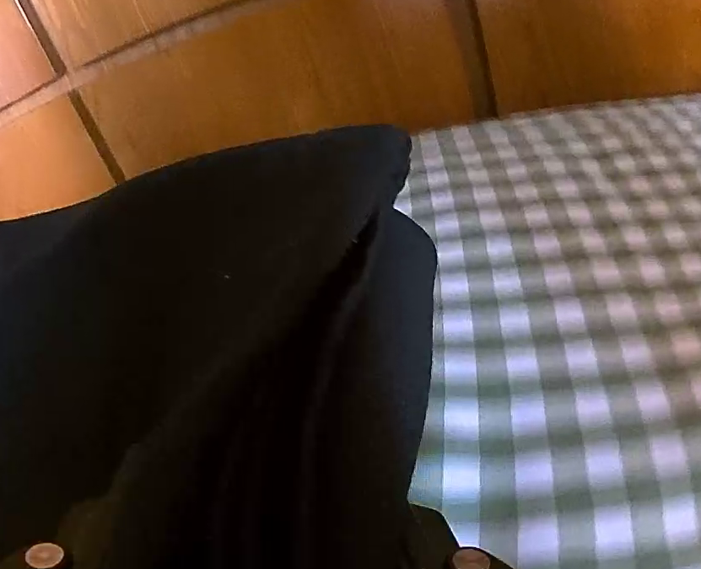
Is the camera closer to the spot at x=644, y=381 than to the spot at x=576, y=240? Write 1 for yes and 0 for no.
1
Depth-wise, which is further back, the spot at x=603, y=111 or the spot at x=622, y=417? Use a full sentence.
Of the two, the spot at x=603, y=111 and the spot at x=622, y=417, the farther is the spot at x=603, y=111.
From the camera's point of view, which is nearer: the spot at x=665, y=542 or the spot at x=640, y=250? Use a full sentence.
Of the spot at x=665, y=542 and the spot at x=640, y=250, nearest the camera position is the spot at x=665, y=542.
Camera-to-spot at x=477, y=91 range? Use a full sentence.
The spot at x=477, y=91 appears at a camera distance of 44.3 cm.
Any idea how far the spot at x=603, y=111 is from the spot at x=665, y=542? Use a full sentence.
Measured in 3D, the distance from the spot at x=603, y=111 to the spot at x=665, y=542 is 38.1 cm.
